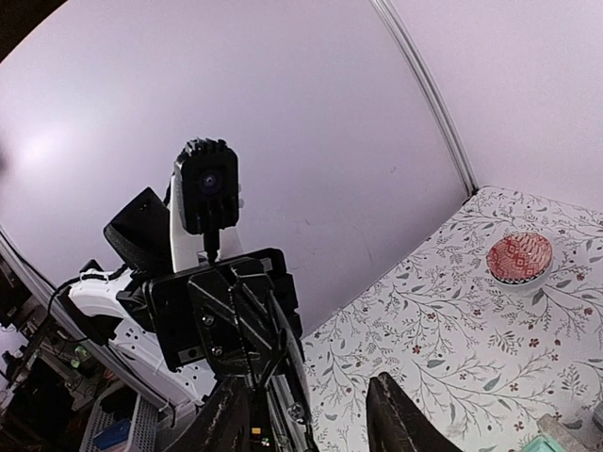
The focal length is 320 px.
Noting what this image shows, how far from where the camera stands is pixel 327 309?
0.792 metres

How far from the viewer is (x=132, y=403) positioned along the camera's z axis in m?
0.724

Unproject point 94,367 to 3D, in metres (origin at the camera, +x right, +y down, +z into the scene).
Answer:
(-0.841, 0.578, 1.017)

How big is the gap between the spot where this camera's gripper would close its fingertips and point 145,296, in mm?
132

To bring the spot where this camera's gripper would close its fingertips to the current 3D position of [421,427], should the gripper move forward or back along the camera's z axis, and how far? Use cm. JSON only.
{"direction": "back", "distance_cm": 3.4}

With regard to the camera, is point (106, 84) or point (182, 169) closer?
point (182, 169)

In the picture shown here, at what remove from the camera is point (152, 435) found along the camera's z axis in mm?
629

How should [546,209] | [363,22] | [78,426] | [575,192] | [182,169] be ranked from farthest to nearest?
1. [78,426]
2. [363,22]
3. [546,209]
4. [575,192]
5. [182,169]

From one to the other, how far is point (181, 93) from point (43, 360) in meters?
1.176

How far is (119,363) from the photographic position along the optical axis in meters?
0.638

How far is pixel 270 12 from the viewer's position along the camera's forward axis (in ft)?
1.902

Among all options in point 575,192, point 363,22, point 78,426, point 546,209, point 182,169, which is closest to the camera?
point 182,169

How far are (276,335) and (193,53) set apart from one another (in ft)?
2.021

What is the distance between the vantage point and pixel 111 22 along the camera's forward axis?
1.601 feet

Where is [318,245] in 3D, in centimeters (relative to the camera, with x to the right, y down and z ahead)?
(3.6, 4.9, 74.4)

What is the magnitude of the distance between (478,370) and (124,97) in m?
0.800

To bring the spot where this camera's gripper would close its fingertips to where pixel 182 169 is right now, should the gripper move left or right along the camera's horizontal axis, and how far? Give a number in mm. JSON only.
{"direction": "left", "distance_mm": 68}

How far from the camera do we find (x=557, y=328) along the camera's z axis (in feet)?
1.212

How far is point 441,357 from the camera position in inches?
18.62

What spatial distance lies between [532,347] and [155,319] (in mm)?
496

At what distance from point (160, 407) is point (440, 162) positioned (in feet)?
3.260

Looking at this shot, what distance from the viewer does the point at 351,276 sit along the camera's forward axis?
2.590 ft

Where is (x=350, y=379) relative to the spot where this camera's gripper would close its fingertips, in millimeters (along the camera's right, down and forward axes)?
(85, 235, 453)

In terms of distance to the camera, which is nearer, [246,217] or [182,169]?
[182,169]

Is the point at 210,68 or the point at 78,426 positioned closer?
the point at 210,68

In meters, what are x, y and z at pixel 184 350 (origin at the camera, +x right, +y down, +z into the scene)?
(-0.079, 0.084, 0.192)

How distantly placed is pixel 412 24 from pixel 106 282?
79.2 cm
